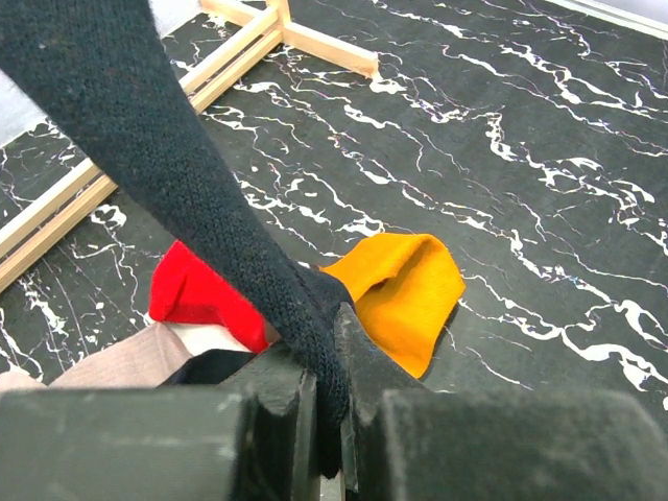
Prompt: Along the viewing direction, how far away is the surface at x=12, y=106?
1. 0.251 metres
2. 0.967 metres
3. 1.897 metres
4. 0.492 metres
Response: 4

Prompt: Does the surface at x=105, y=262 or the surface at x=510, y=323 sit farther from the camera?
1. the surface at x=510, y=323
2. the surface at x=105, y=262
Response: 2

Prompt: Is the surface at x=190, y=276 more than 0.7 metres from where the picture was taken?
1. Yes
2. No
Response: 2

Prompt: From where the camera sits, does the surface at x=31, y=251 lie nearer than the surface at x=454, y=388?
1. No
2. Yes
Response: 1

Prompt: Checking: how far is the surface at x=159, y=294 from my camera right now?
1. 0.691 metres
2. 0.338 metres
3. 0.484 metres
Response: 2

